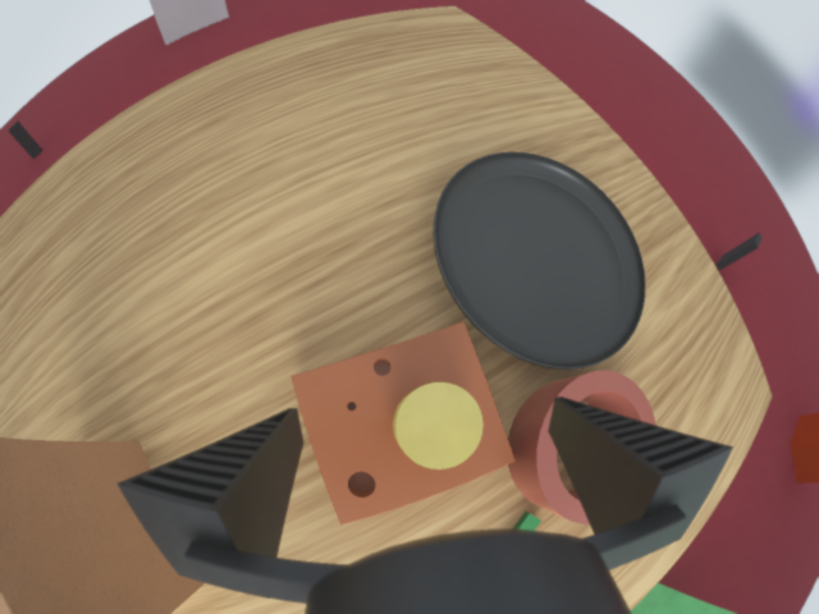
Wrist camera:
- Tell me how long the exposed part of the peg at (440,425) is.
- 3.1 cm
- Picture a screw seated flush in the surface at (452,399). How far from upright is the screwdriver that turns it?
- 0°
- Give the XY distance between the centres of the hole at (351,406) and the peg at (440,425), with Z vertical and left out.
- 5.0 cm
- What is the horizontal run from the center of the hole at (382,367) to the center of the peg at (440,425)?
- 4.7 cm
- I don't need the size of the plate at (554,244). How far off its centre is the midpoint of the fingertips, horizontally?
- 17.7 cm
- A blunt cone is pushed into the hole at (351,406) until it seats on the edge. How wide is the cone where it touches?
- 0.6 cm
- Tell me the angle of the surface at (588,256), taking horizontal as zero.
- 0°
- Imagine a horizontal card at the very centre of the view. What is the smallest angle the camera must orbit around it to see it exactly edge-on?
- 71°
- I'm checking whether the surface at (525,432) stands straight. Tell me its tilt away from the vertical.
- 0°
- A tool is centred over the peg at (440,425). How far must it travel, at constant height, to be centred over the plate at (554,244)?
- 17.0 cm
